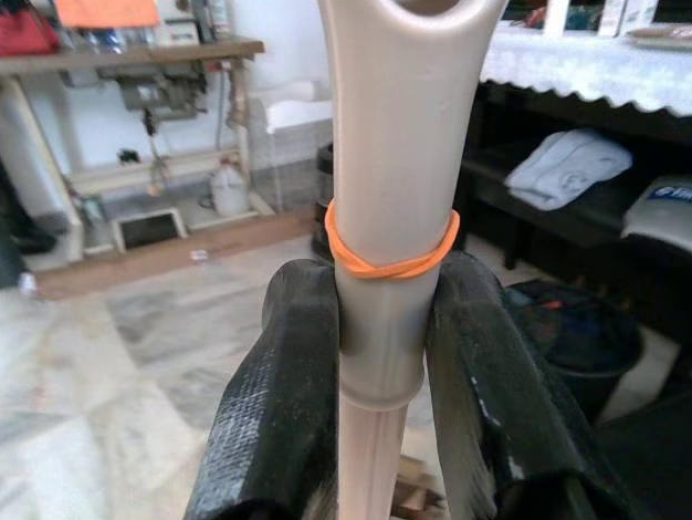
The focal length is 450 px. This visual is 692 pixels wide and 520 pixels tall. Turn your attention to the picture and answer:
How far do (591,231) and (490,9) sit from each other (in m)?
1.010

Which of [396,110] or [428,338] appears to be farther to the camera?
[428,338]

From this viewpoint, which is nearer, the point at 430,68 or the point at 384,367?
the point at 430,68

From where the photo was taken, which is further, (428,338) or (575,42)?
(575,42)

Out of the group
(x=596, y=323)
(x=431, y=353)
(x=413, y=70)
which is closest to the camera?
(x=413, y=70)

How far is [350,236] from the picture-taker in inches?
2.99

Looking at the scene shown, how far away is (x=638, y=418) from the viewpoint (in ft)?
2.594

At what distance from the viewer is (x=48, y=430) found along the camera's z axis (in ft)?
3.590

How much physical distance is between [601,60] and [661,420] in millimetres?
699

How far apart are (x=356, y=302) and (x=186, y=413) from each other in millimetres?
1171

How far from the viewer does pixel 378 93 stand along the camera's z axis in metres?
0.062

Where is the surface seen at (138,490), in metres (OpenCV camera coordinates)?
(-0.441, 0.491, 0.965)

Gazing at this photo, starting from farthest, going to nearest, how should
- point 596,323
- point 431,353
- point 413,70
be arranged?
point 596,323 > point 431,353 > point 413,70

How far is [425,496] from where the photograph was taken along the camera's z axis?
0.861 meters

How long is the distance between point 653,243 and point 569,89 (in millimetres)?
382

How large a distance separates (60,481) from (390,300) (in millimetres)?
1198

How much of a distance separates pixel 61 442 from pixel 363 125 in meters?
1.288

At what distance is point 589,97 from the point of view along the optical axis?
3.082 feet

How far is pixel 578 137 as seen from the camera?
1.031 meters

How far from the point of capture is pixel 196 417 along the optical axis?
3.644ft

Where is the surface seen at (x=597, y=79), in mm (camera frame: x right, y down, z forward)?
(518, -372, 919)

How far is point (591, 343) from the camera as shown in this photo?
0.890 metres

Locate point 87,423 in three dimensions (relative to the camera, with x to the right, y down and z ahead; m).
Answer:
(-0.631, 0.399, 1.108)
